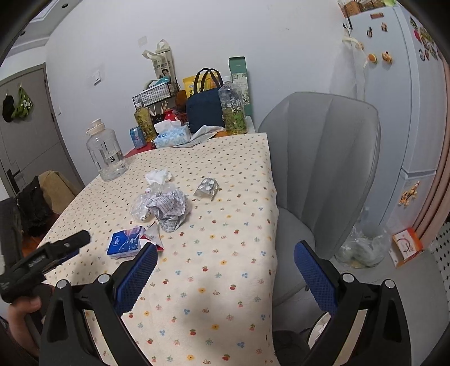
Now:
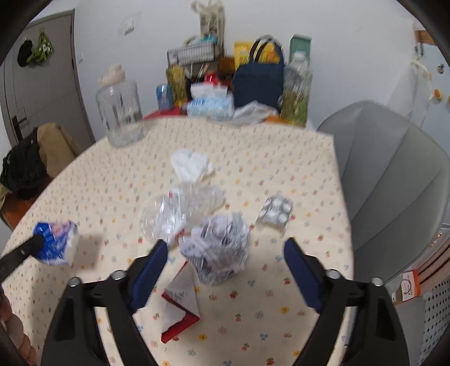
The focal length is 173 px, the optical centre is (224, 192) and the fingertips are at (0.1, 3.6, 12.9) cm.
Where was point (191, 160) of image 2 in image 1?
[157, 173]
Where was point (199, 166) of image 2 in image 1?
[162, 175]
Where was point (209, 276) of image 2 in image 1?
[166, 224]
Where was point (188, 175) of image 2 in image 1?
[156, 182]
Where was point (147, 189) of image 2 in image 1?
[133, 197]
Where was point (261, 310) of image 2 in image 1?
[198, 239]
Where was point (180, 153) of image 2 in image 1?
[151, 171]
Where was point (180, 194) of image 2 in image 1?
[150, 190]
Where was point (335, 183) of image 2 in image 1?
[260, 163]
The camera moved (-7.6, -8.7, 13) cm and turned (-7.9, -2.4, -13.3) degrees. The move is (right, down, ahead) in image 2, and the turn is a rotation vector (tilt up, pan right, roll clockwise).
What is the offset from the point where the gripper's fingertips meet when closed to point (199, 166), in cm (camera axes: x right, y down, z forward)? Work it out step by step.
In image 1: (162, 175)
Lens distortion: too large to triangulate
Depth ≈ 26.3 cm
Right of the camera = (x - centre x) · depth / focal length = (199 - 224) · 26.3 / 173 = -3.8 cm
Down from the camera = (y - centre y) · depth / focal length = (166 - 192) · 26.3 / 173 = -4.0 cm
From the fingertips = (right, down, depth) - fingertips = (-3.8, -4.0, 26.3) - (0.1, 3.6, 12.9) = (-3.9, -7.6, 13.4) cm
Between the fingers? no
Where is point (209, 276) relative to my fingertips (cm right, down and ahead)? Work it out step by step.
In image 1: (166, 224)
Lens distortion: too large to triangulate
Depth ≈ 14.7 cm
Right of the camera ≈ -1.4 cm
Down from the camera ≈ 7.8 cm
From the fingertips = (right, down, depth) - fingertips = (-1.4, 7.8, 14.7) - (0.1, 3.6, 12.9) = (-1.5, 4.2, 1.8) cm
Between the fingers? no
